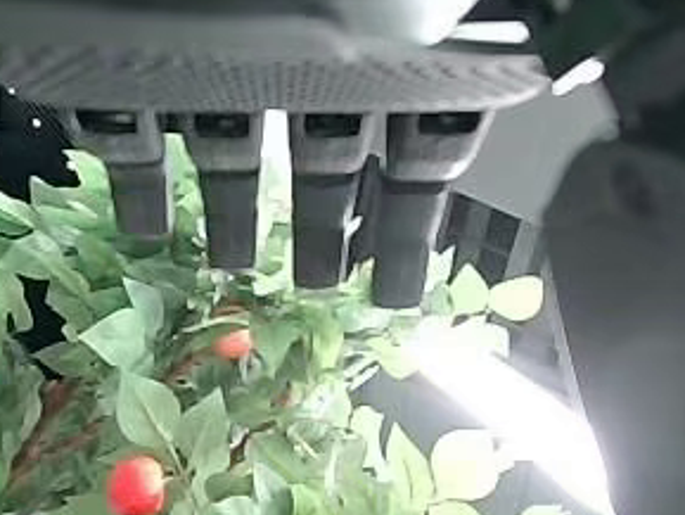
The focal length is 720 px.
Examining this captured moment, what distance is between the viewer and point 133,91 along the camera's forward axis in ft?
0.273

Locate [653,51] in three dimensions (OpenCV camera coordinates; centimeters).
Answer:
(2.7, -1.8, 6.9)

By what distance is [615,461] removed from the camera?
88mm

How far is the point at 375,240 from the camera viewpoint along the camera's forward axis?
17.4cm

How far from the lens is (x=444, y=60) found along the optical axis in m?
0.079

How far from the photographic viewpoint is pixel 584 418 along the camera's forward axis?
9.2cm

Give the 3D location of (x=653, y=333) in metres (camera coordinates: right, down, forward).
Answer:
(0.032, 0.008, 0.079)

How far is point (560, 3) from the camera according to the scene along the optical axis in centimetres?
7.0

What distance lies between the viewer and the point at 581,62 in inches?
2.90

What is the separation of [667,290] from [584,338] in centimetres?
1.3

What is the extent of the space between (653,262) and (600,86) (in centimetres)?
1.8

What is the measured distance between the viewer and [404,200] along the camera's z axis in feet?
0.532

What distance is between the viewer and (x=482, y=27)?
0.074 meters

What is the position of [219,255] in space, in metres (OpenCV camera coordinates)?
(-0.031, -0.001, 0.177)
